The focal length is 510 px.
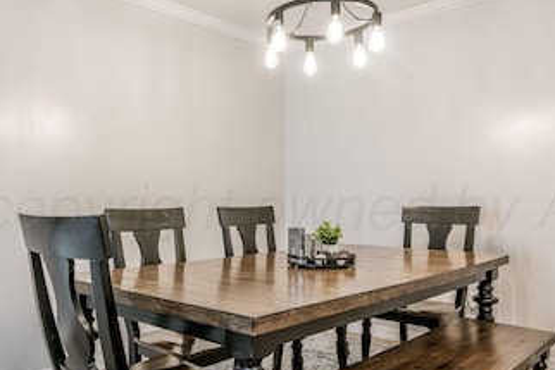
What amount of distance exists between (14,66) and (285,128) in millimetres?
2539

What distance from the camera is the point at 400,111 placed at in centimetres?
413

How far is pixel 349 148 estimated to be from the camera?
438 cm

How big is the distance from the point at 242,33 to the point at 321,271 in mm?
2772

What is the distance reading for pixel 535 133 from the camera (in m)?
3.56

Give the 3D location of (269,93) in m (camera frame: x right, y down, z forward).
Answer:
(-0.09, -0.82, 4.65)

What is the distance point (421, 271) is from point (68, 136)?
2179mm

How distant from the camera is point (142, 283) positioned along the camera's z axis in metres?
1.73

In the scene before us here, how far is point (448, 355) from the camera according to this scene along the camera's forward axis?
6.76 ft

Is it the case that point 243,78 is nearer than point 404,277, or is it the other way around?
point 404,277

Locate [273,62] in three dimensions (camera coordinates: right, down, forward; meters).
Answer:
(-0.03, -0.59, 2.51)

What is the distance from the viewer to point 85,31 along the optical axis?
125 inches

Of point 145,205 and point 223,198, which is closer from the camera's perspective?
point 145,205

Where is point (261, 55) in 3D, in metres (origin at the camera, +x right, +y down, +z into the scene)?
(-0.17, -1.14, 4.58)

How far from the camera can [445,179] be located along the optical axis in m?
3.90

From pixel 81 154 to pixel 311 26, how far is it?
2.15 meters

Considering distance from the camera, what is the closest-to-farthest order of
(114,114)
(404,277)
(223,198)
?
1. (404,277)
2. (114,114)
3. (223,198)

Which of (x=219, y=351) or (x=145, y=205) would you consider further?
(x=145, y=205)

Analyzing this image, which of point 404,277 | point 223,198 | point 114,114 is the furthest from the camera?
point 223,198

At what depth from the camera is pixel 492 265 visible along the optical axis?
8.47ft

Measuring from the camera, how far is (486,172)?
3737 millimetres

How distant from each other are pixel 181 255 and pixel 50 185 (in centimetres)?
101

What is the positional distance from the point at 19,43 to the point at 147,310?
206cm
